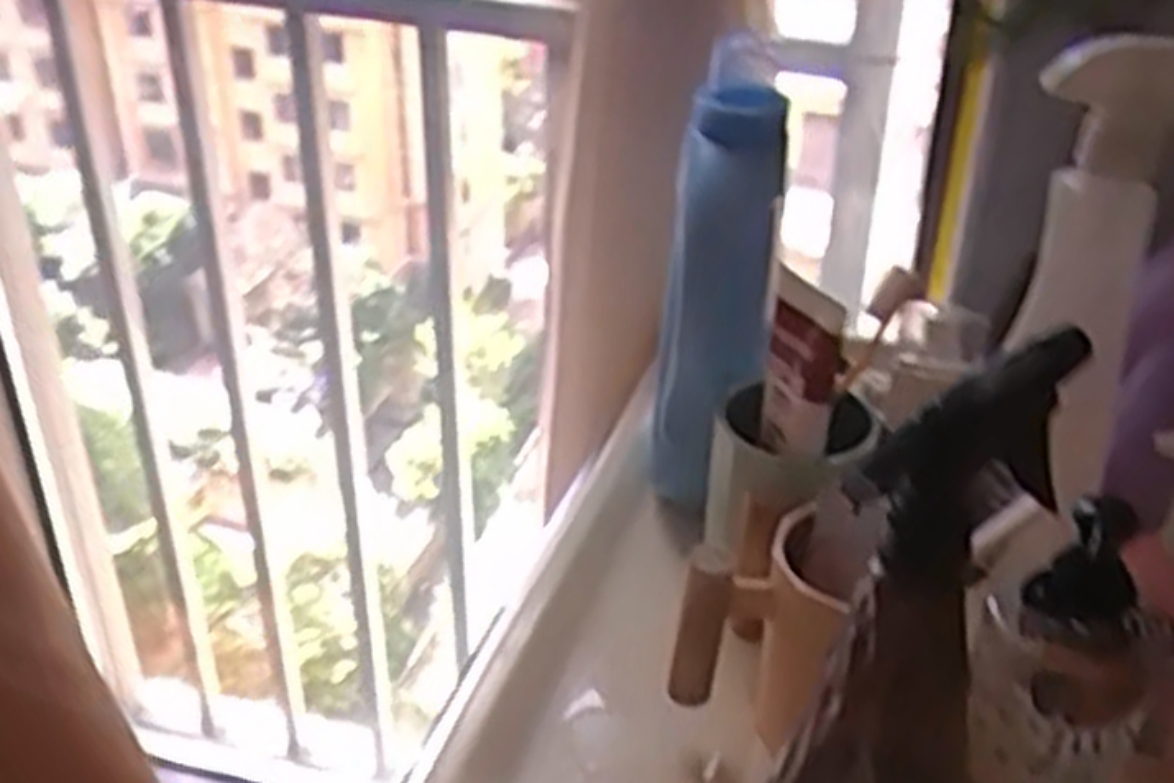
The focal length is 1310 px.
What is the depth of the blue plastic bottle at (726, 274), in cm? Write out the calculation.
Opposite edges: (748, 32), (693, 516)
True size ~ 25.6 cm
Apparent size = sqrt((748 - 693)**2 + (516 - 32)**2) = 487 px
Distance from the camera = focal length * true size / apparent size = 1310 * 25.6 / 487 = 68.9 cm
